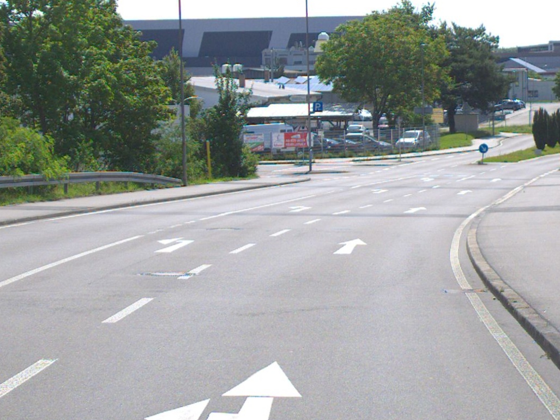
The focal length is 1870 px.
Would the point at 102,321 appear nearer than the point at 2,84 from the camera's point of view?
Yes

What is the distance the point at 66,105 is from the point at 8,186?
16.4 metres

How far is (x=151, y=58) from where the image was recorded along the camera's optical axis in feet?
227

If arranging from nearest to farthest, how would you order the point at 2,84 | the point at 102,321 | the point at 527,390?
the point at 527,390 → the point at 102,321 → the point at 2,84

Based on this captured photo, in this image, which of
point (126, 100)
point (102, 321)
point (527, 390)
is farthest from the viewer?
point (126, 100)

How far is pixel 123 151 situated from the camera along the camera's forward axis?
72.8m

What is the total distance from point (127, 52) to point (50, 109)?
319 inches

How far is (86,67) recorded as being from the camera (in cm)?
6212

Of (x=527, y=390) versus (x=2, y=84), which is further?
(x=2, y=84)

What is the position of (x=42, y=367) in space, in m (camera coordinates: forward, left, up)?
(13.09, 1.66, -1.09)

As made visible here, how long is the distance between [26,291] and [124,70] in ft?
152

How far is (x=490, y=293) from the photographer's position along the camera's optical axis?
1953cm

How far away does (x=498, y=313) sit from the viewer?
17484 mm

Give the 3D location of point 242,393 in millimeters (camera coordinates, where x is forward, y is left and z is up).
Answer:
(11749, 233, -1144)

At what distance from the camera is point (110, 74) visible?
65604 millimetres

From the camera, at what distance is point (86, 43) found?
6354cm

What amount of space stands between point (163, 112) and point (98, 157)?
24.7ft

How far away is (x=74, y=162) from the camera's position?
54445mm

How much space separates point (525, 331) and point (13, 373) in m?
4.81

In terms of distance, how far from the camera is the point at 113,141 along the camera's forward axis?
67270 mm

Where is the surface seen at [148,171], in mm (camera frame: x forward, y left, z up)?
(65394, 4580, 1361)

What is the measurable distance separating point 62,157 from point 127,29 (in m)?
16.1
